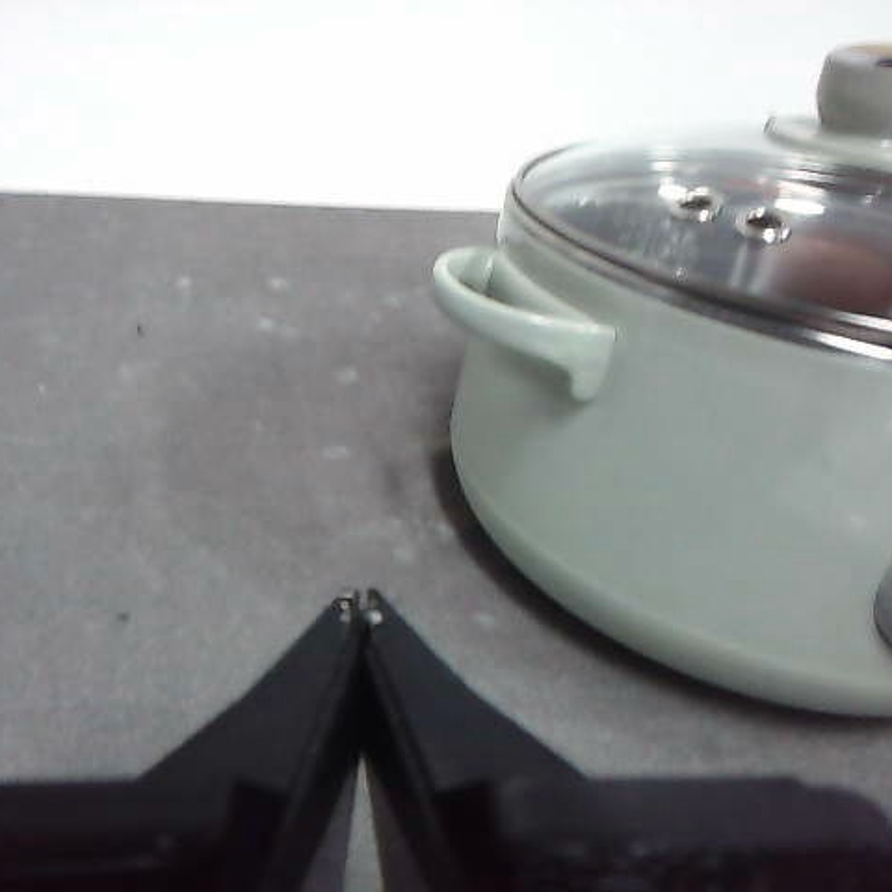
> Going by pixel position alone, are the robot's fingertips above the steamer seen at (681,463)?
No.
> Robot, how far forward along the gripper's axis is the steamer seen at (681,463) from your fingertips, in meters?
About 0.115 meters, forward only.
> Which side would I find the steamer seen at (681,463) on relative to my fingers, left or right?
Right, as far as I can tell.
